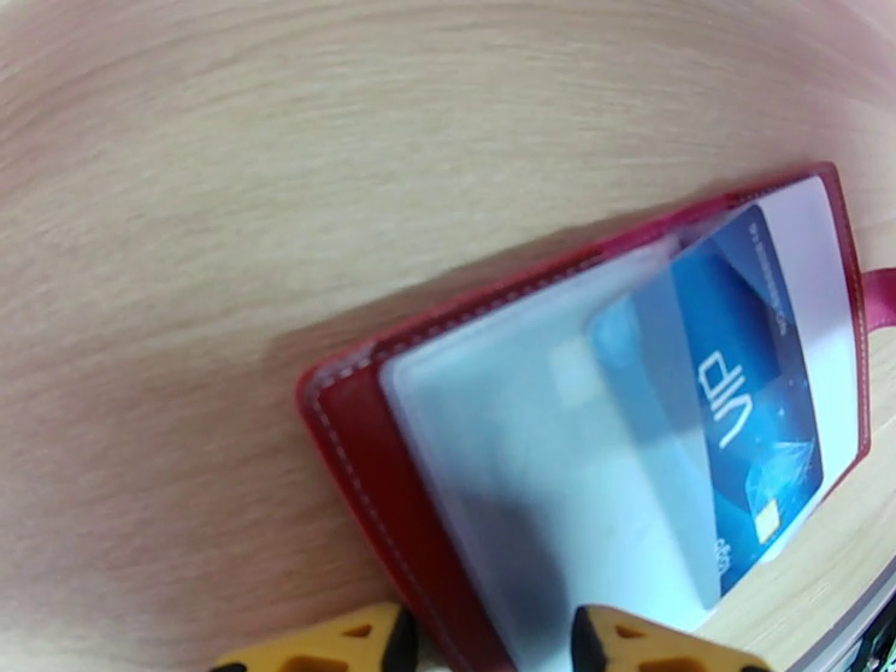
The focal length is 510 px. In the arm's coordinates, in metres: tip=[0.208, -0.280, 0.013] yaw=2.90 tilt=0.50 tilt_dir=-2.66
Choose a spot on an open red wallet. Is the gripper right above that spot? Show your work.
Open red wallet: at (363, 422)
Where the gripper would land: (496, 623)
Gap right in the picture ≈ -0.023 m
Gap up in the picture ≈ 0.043 m
Picture right, in the arm's axes = (cos(yaw), sin(yaw)) = (cos(2.90), sin(2.90)) = (-0.971, 0.239)
Picture up, in the arm's axes = (-sin(yaw), cos(yaw)) = (-0.239, -0.971)
Move = gap right * picture right + gap up * picture up = -0.023 * (-0.971, 0.239) + 0.043 * (-0.239, -0.971) = (0.012, -0.047) m
Goal = tip + move = (0.208, -0.280) + (0.012, -0.047) = (0.220, -0.327) m
Distance to move = sqrt(0.012^2 + (-0.047)^2) = 0.049 m
Lined up (within 0.02 m)? 0.049 >= 0.02, so no
